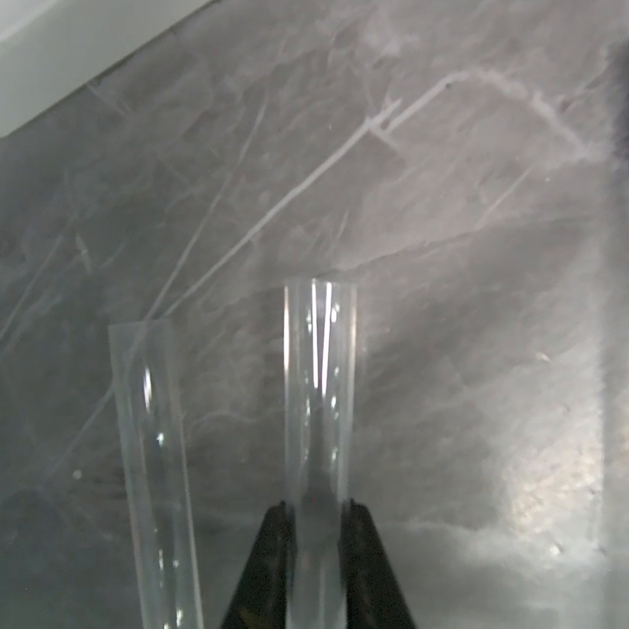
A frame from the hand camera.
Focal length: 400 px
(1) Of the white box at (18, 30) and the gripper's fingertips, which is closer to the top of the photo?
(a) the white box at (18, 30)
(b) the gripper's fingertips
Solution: a
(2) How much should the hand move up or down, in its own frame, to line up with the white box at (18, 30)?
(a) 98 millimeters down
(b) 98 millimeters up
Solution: b
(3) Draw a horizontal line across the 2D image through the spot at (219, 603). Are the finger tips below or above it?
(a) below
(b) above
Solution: b
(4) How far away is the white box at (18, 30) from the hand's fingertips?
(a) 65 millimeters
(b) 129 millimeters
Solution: b
